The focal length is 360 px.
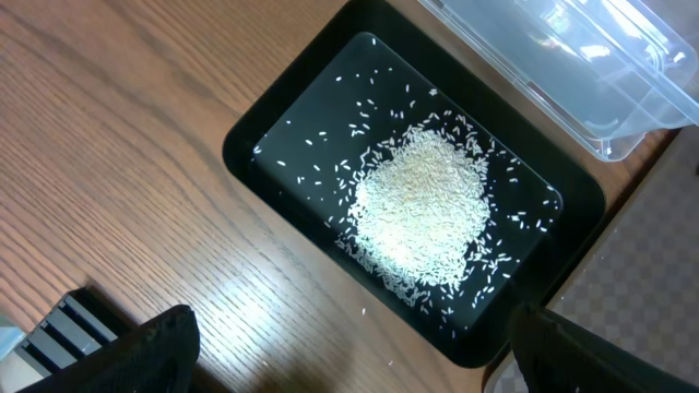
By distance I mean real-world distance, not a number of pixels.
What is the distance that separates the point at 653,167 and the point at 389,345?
0.969 ft

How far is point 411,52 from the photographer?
0.31 m

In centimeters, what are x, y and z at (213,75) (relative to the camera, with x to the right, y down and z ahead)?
(-12.4, -10.9, 31.6)

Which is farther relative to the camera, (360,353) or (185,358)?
(360,353)

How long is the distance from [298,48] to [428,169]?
161 millimetres

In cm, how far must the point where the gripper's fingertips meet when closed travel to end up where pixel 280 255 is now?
22.2

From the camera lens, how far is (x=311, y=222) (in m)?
0.31

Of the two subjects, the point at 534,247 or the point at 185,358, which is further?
the point at 534,247

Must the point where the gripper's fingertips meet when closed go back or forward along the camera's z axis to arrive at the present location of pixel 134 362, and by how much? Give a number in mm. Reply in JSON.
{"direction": "back", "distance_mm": 26}

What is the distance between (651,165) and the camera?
33.1cm

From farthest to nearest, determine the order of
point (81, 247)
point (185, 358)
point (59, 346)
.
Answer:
point (81, 247)
point (59, 346)
point (185, 358)

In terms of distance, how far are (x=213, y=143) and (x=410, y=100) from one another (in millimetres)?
179

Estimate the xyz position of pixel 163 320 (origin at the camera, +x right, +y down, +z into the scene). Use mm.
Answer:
(-43, 28, 80)

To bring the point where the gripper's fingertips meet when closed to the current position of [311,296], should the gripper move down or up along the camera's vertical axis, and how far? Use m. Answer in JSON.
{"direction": "down", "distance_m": 0.052}

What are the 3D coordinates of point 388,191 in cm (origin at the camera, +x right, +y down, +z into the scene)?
(3.2, -0.5, 31.3)

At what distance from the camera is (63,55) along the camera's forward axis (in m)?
0.31

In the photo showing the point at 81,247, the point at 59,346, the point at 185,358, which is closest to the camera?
the point at 185,358

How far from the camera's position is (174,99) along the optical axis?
313 millimetres

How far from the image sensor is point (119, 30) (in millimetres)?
316

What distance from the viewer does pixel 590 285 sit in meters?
0.32

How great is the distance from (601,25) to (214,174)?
381 millimetres

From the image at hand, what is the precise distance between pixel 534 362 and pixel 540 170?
271mm

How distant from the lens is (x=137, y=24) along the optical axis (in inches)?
12.48

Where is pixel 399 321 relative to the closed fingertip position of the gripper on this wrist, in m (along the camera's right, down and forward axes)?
(0.042, 0.074, 0.213)

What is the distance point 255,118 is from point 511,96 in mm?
232

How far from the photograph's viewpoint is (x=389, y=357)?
1.003 ft
